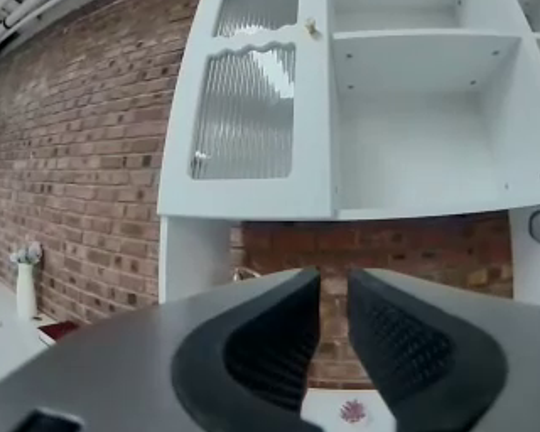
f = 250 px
range to the point at (498, 172) - 44 cm.
range to the point at (380, 237) - 63 cm.
range to the point at (520, 102) - 31 cm.
range to the point at (152, 93) - 91 cm.
range to the point at (232, 135) - 42 cm.
